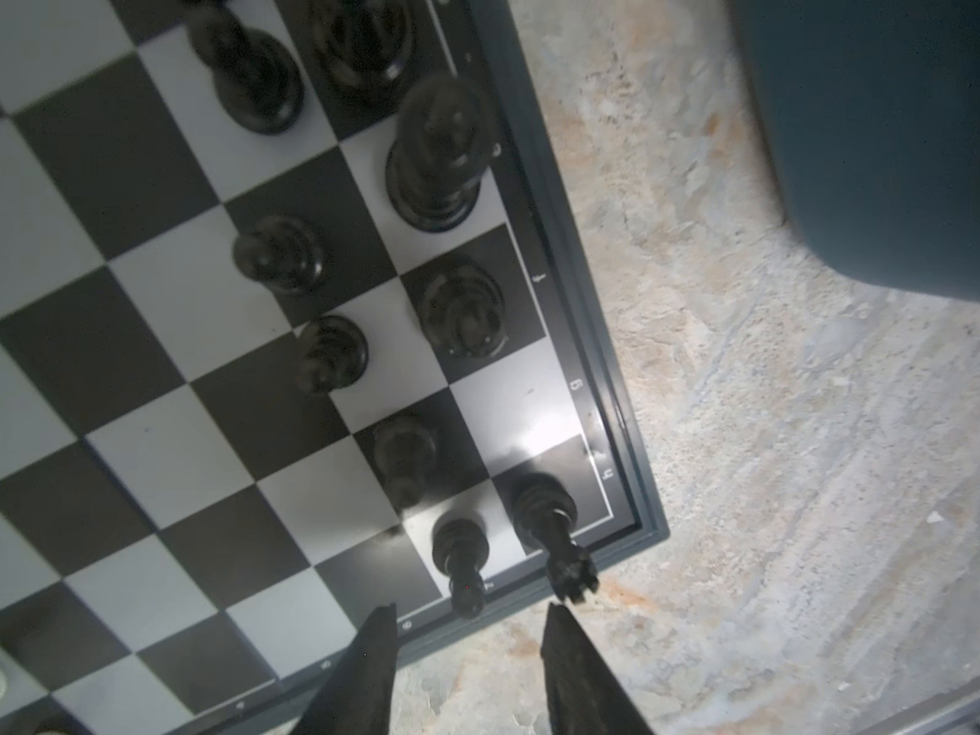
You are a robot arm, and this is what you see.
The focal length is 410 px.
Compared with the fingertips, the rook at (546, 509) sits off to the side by 2.2 cm right.
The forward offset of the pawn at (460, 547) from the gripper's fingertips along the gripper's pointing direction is 2.2 cm.
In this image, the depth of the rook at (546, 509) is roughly 11.0 cm.
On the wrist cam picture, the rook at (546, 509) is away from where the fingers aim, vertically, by 1.2 cm up.
